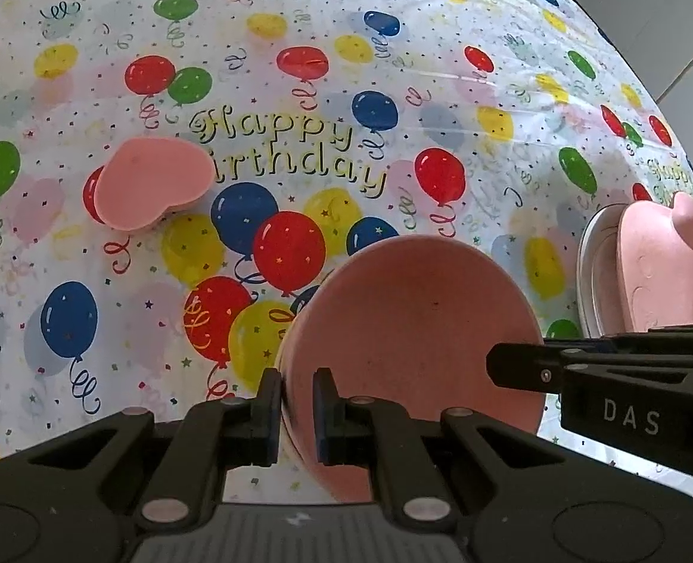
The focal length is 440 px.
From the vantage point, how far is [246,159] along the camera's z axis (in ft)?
0.965

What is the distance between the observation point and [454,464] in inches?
3.38

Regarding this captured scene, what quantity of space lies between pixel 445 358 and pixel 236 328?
120mm

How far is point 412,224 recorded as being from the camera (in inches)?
12.07

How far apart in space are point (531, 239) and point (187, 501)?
327mm

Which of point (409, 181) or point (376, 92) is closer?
point (409, 181)

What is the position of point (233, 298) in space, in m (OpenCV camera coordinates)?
(-0.065, 0.010, 0.254)

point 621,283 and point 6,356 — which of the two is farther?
point 621,283

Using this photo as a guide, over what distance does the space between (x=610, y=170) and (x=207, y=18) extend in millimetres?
430

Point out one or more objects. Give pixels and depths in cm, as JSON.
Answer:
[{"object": "round pink bowl", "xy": [415, 341], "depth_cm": 18.9}, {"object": "balloon tablecloth", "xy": [123, 25], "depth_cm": 31.9}, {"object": "pink heart bowl", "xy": [150, 183], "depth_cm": 24.8}]

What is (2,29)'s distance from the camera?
0.281 m

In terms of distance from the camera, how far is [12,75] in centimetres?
26.9

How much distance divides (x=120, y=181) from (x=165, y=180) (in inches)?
1.14

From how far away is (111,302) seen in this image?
231 mm

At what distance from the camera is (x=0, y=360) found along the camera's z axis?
199mm

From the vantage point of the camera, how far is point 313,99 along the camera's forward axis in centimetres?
32.9

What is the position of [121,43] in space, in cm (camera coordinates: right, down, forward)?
(-18.9, -20.7, 30.9)

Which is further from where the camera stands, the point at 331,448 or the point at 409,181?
the point at 409,181
